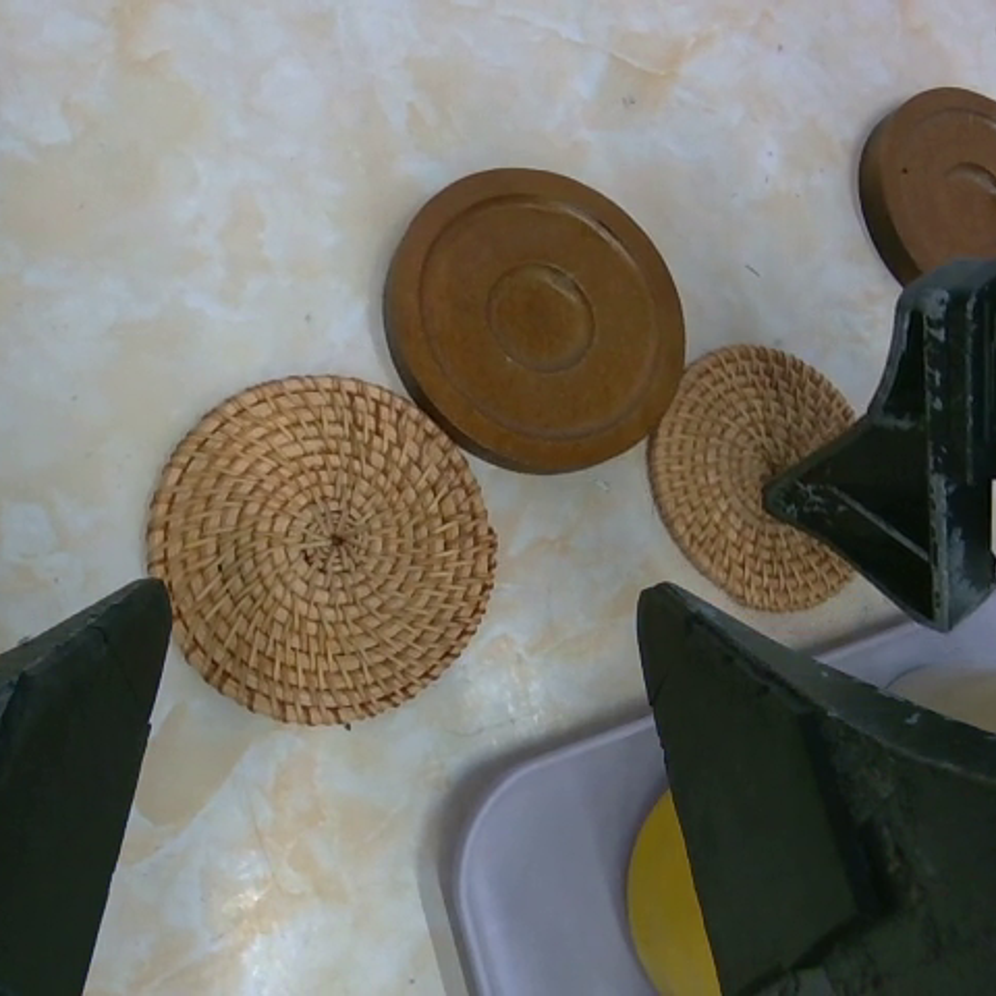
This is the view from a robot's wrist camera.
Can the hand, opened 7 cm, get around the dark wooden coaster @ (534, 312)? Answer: No.
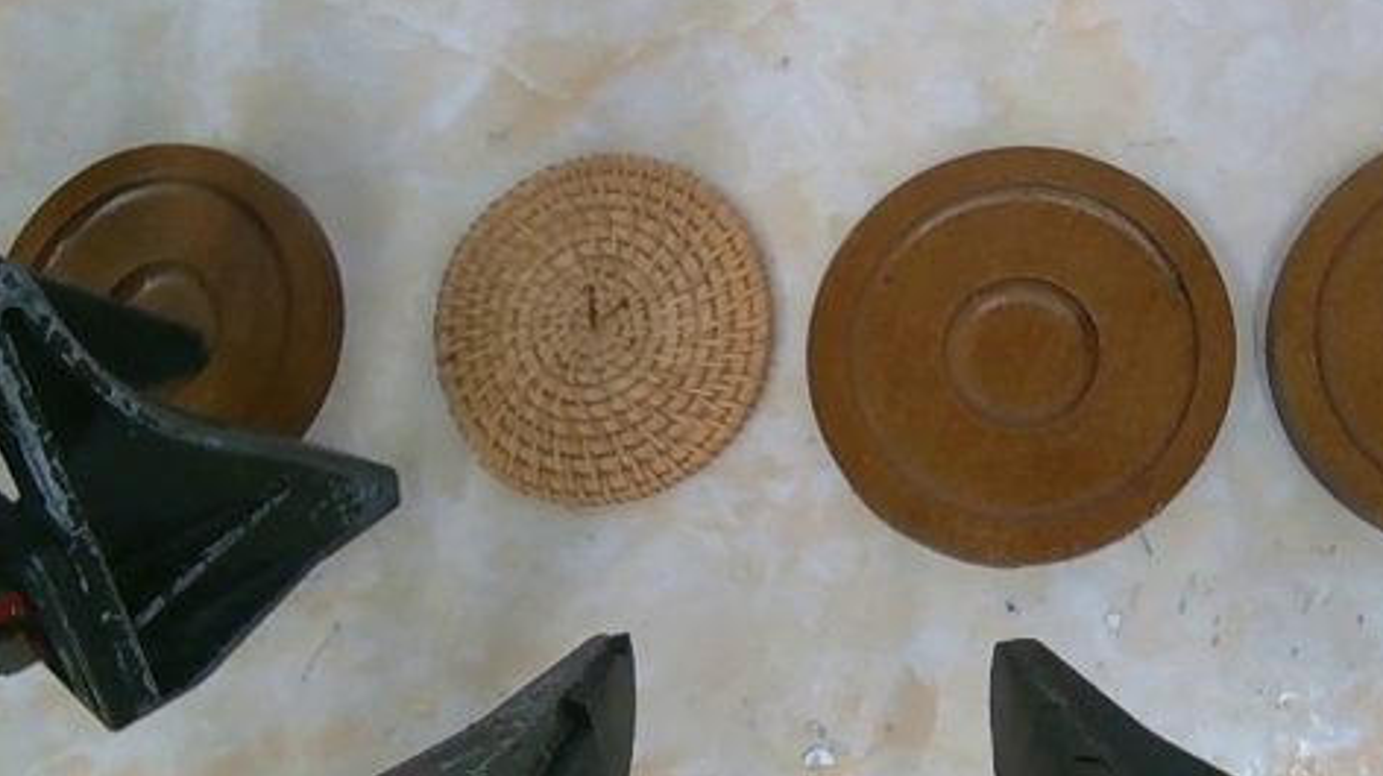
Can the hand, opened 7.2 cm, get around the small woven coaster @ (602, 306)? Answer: No.
